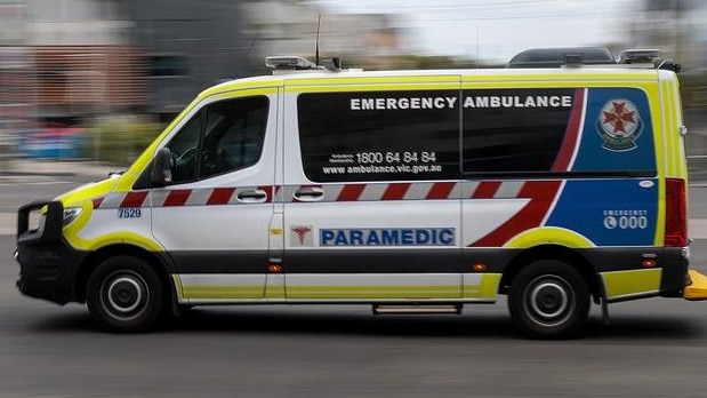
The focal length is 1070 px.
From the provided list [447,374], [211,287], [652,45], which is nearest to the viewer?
[447,374]

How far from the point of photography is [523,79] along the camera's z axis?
8016 mm

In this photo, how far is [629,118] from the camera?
791cm

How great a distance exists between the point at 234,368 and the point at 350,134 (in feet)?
6.59

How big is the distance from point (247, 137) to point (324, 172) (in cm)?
67

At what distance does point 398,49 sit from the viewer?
105ft

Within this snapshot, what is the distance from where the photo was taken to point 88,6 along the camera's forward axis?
3606 centimetres

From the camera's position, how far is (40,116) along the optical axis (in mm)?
32656

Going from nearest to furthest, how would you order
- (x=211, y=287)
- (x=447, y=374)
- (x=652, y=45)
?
1. (x=447, y=374)
2. (x=211, y=287)
3. (x=652, y=45)

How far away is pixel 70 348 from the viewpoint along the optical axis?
316 inches

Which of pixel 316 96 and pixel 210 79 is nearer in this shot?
pixel 316 96

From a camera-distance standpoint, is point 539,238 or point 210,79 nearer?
point 539,238

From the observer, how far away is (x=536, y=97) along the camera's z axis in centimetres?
802

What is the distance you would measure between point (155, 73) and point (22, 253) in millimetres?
24747

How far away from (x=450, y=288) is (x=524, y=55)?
3152mm

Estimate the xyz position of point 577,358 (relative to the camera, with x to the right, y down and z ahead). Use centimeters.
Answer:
(158, 113, 756)

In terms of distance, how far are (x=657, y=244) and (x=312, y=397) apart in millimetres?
3049

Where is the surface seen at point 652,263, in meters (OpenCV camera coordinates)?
(2.23, 0.48, 7.97)

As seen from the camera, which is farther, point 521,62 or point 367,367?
point 521,62

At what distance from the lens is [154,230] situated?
27.4 feet

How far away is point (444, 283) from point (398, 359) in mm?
833

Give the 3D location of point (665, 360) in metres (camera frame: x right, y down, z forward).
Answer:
(2.19, 1.14, 7.51)

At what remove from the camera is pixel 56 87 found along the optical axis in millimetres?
34062
